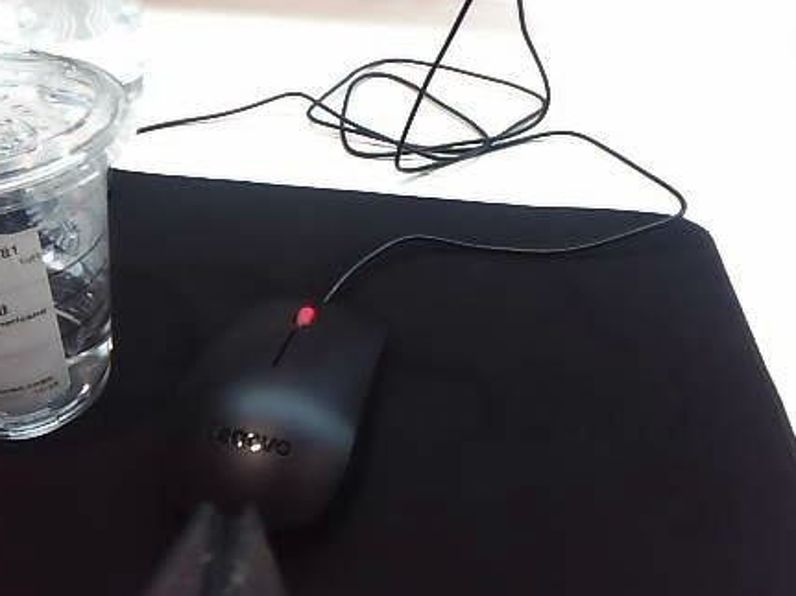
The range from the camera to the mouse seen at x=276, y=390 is 0.259 meters.
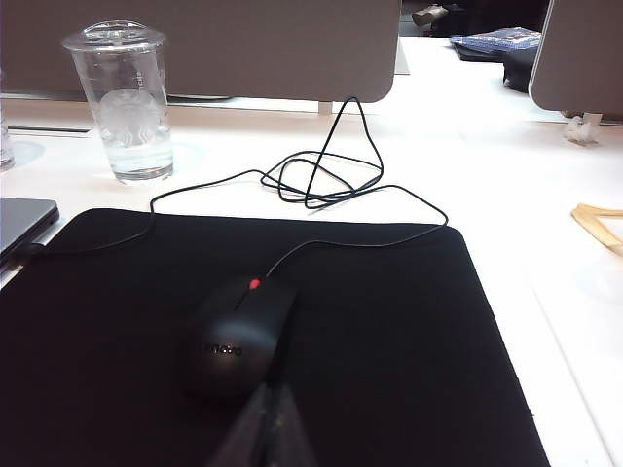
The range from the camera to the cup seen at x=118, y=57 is 0.408 meters.
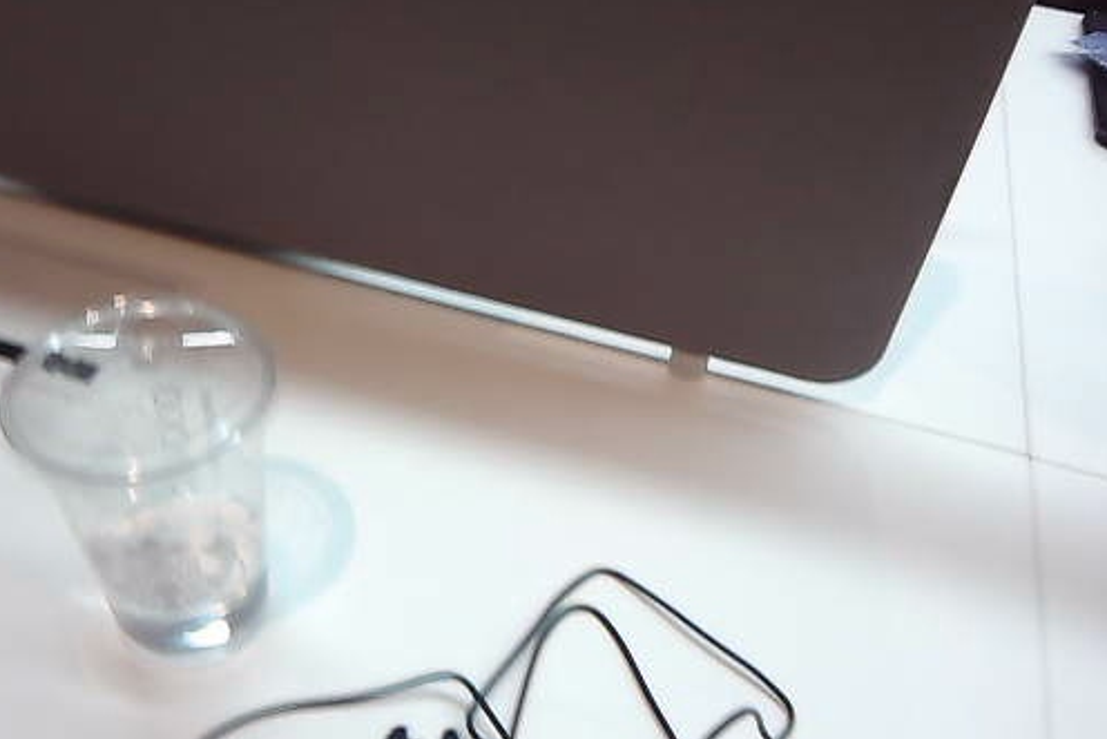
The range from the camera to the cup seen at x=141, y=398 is 0.368 meters.
